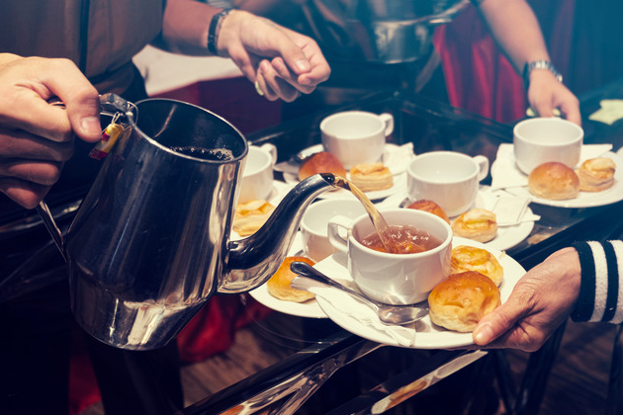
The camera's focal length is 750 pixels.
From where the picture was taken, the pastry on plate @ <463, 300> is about 24.4 inches away.
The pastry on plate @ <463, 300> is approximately 2.4 inches in width.
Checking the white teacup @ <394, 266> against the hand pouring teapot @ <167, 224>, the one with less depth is the hand pouring teapot.
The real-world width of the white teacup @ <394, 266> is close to 3.3 inches.
